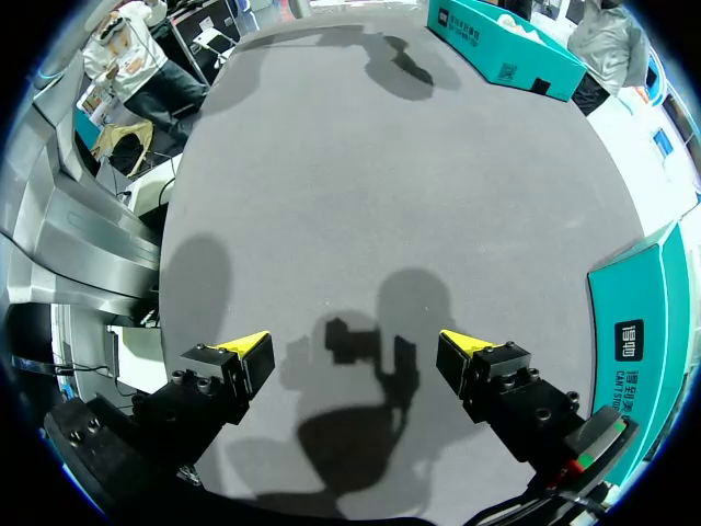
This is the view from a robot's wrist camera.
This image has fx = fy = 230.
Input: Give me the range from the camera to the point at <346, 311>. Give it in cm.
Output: 23 cm
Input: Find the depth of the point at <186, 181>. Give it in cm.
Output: 30 cm
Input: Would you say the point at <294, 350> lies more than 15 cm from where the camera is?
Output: yep
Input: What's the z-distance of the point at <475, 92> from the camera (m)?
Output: 0.31 m
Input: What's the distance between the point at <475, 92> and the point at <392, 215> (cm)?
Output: 32 cm
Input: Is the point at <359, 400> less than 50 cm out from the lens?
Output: yep
